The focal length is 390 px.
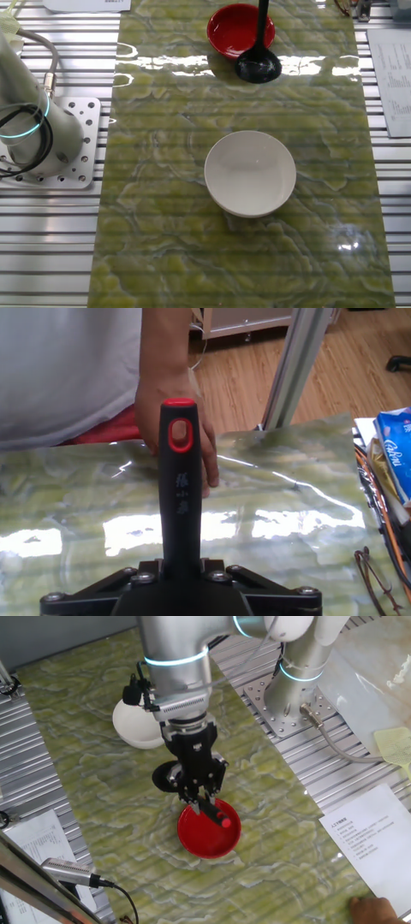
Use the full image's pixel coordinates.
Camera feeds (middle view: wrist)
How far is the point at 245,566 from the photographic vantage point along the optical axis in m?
0.492

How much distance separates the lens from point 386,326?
2.224 metres

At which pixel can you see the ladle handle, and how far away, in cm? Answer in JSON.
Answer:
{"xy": [180, 492], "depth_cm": 14.1}

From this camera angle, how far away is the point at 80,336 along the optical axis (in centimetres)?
49.1

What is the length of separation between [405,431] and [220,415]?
131.0cm

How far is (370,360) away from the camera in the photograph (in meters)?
2.040

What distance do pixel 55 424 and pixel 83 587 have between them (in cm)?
23.6

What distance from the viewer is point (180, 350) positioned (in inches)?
18.09

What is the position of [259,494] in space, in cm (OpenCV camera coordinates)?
(7.6, 4.5, 55.2)

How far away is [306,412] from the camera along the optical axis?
1.805 m

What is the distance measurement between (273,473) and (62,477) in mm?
304

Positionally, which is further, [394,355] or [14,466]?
[394,355]

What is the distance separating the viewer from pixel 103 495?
0.536 meters

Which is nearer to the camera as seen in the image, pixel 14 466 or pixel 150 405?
pixel 150 405

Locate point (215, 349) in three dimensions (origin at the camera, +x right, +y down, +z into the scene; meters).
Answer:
(0.053, -0.609, 2.095)

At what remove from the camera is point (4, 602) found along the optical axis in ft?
1.473

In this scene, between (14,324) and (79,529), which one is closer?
(14,324)

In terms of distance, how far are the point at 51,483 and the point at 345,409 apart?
5.167ft
